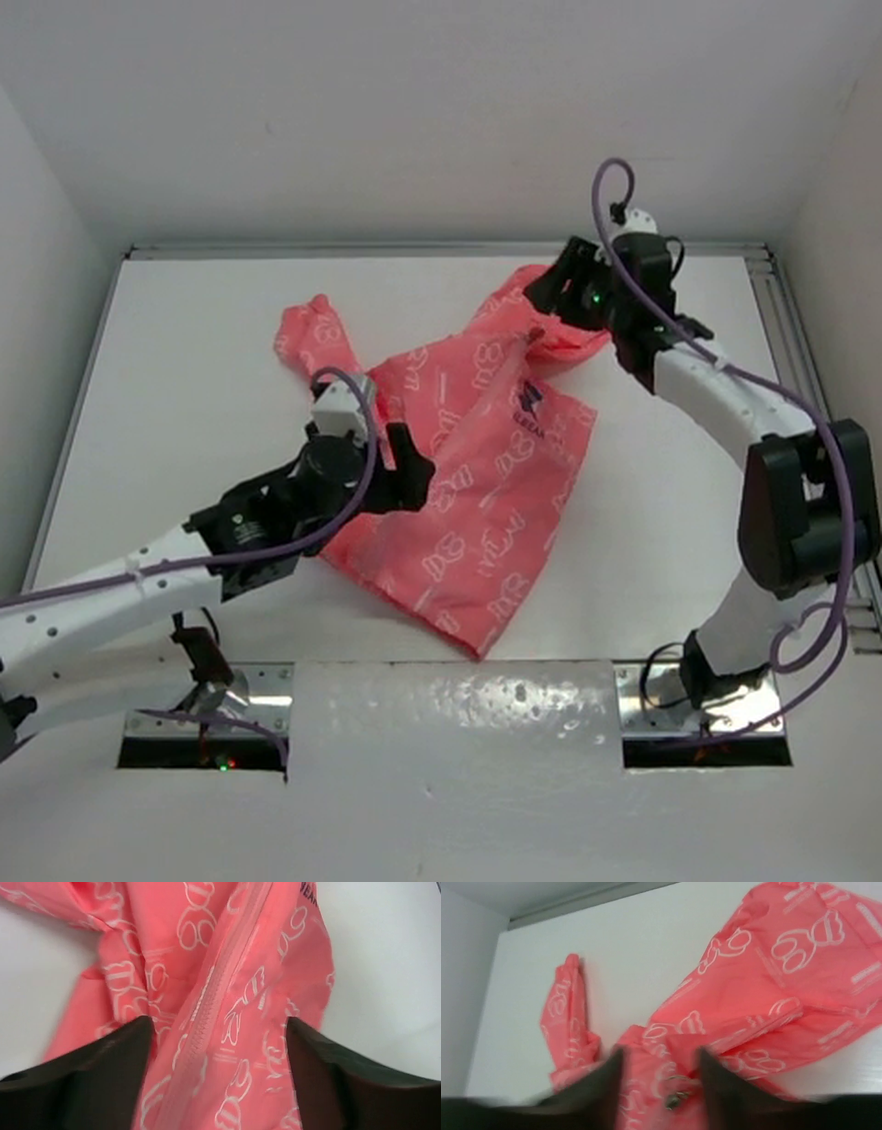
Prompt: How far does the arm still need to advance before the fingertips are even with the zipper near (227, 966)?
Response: Roughly 0.078 meters.

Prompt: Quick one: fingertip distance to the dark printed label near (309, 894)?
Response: roughly 0.211 meters

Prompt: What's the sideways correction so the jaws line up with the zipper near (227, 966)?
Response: That's 0.005 meters right.

